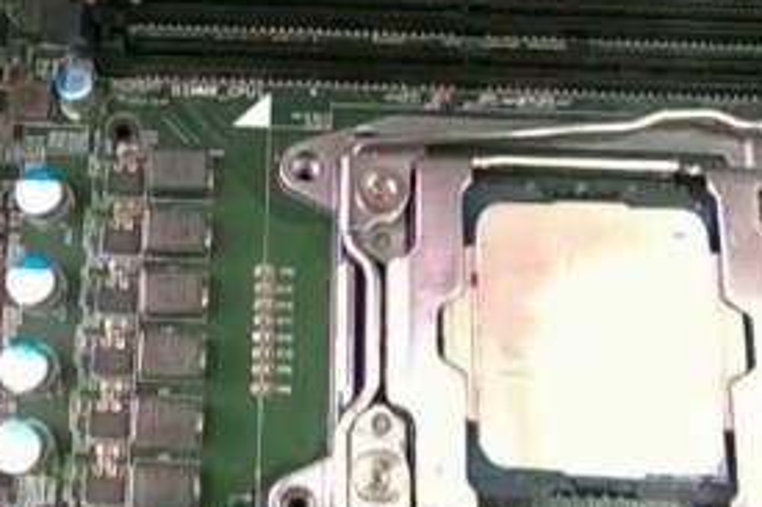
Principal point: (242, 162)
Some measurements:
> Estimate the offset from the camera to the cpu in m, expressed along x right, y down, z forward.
[0.058, 0.027, 0.178]
